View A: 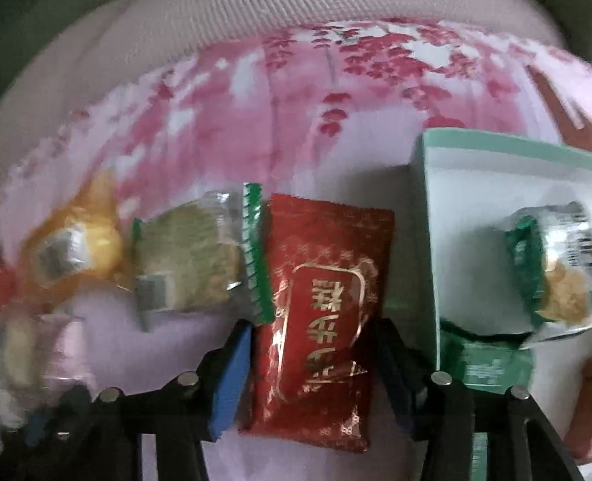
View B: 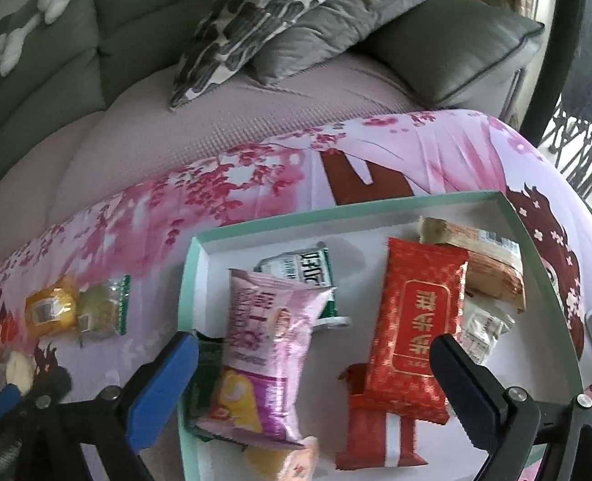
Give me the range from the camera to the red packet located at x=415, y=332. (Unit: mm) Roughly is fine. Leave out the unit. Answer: 149
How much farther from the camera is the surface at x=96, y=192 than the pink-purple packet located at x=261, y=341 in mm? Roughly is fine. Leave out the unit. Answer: 225
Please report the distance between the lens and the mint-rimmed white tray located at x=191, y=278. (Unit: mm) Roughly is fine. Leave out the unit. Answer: 216
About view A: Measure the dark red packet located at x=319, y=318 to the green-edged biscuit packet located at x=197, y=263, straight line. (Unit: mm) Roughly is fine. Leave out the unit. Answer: 57
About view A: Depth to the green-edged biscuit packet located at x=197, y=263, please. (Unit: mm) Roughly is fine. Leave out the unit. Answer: 115
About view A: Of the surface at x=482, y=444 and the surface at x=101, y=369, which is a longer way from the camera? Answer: surface at x=101, y=369
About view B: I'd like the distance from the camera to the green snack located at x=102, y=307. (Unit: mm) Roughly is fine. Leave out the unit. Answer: 212
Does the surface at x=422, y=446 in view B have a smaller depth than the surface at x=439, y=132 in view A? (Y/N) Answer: N.
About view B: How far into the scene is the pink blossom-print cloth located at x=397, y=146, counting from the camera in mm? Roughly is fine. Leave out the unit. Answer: 296
